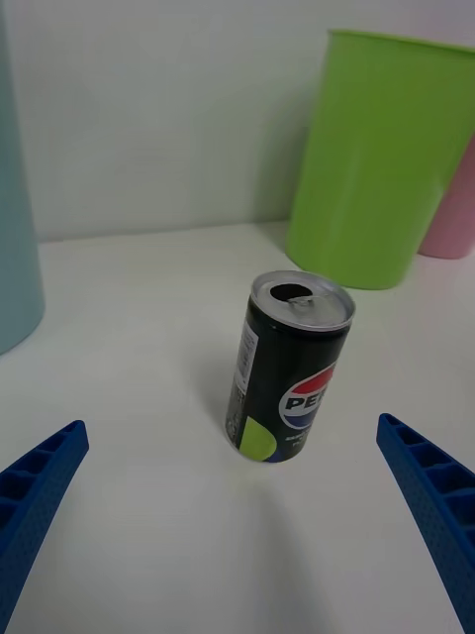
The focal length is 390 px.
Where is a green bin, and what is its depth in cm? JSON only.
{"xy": [386, 154], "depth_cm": 34.6}
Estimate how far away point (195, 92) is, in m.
0.40
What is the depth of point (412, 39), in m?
0.29
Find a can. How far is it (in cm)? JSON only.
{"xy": [291, 367], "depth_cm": 18.6}
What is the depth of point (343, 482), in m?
0.23
